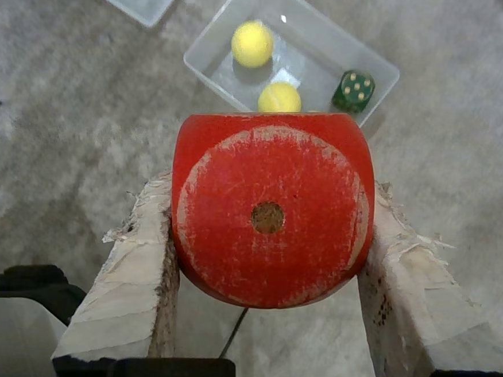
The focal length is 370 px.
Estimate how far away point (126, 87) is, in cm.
61.2
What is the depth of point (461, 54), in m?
0.59
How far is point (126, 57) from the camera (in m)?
0.61
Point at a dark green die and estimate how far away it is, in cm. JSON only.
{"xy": [353, 94], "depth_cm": 54.0}
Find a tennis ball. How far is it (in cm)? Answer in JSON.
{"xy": [253, 37], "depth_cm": 54.5}
